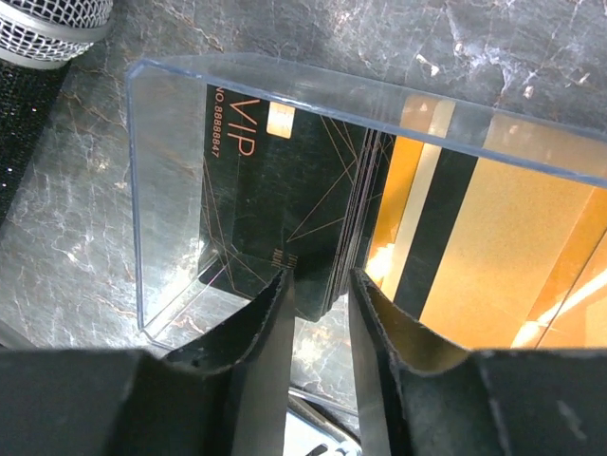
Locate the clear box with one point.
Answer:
(162, 190)

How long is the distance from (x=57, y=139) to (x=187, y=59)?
9.3cm

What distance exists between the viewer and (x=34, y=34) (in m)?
0.135

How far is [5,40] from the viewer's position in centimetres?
13.7

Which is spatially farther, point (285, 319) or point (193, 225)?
point (193, 225)

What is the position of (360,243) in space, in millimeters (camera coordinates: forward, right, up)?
(153, 22, -6)

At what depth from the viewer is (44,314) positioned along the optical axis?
0.882 feet

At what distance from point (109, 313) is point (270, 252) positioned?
14.4 centimetres

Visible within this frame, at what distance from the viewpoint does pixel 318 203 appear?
0.458ft

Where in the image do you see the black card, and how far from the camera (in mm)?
(276, 190), 142 mm

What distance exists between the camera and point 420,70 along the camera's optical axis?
0.456 feet

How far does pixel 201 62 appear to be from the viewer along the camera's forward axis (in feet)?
0.487

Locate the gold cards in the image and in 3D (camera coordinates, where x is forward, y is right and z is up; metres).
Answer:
(513,237), at (0.137, 0.072, -0.003)

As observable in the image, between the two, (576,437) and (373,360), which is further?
(373,360)

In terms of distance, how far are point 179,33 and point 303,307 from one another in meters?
0.117

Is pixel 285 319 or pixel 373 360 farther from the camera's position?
pixel 285 319

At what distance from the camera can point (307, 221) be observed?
0.472ft

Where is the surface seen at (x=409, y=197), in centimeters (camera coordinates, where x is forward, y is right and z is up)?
(14.3, 3.8, 1.1)

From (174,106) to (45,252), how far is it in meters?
0.134

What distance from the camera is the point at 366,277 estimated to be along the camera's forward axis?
12.9 centimetres
